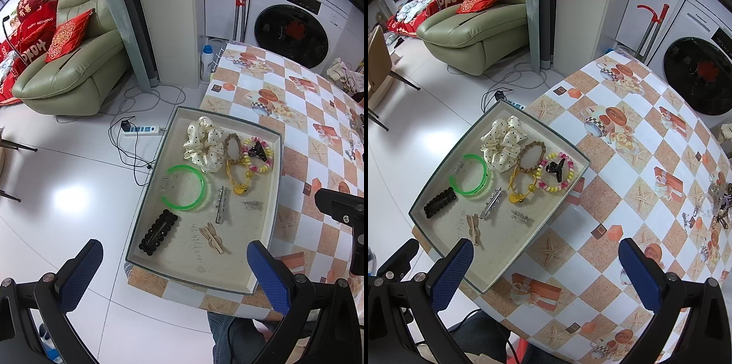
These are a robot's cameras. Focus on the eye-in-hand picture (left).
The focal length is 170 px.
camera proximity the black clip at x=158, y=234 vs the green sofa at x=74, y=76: The black clip.
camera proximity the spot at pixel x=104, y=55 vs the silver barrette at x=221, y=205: The silver barrette at x=221, y=205.
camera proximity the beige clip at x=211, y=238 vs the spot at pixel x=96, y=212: The beige clip at x=211, y=238.
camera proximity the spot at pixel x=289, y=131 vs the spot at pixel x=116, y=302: The spot at pixel x=289, y=131.
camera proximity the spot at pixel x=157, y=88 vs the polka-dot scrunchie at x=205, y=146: The polka-dot scrunchie at x=205, y=146.
